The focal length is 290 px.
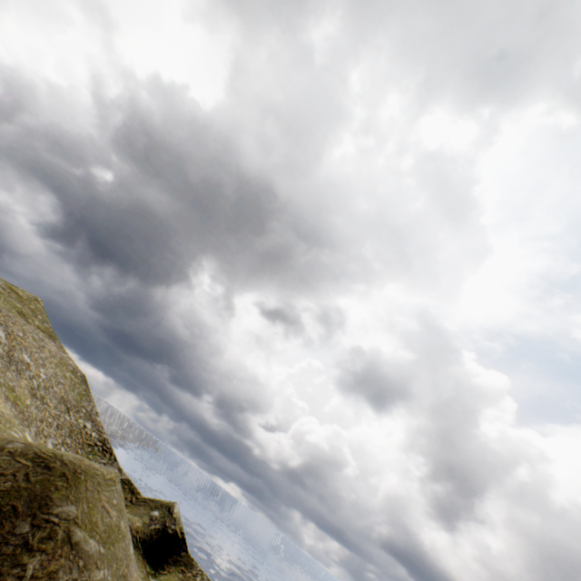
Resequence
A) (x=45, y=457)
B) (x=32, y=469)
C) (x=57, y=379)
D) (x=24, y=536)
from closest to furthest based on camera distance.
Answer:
1. (x=24, y=536)
2. (x=32, y=469)
3. (x=45, y=457)
4. (x=57, y=379)

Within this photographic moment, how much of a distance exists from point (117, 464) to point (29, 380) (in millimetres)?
16460

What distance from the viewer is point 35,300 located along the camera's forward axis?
6669 centimetres

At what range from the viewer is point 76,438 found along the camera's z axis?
39.6 meters

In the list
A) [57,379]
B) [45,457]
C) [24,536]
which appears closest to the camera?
[24,536]

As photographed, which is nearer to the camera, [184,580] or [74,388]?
[184,580]

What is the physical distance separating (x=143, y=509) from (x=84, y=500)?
2239 centimetres

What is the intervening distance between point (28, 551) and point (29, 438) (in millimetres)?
23173

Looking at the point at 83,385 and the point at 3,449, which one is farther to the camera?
the point at 83,385

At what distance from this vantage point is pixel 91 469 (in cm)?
1970

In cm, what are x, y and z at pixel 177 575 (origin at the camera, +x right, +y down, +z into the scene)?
(-1187, 2988, 3050)

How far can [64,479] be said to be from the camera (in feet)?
57.3

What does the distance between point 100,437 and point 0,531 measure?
34.6 m

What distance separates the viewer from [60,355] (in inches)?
2035

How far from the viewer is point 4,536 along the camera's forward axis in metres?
13.7

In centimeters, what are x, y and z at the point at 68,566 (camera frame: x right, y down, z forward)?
(-1100, 1369, 1439)

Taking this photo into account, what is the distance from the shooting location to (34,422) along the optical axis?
33.6 meters

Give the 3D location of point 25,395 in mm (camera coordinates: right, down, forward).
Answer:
(-31257, 12385, 34312)

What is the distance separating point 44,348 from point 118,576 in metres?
41.0

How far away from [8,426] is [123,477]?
67.5 feet

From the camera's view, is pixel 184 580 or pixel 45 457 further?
pixel 184 580

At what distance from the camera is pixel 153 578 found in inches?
1141

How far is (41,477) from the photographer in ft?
55.2
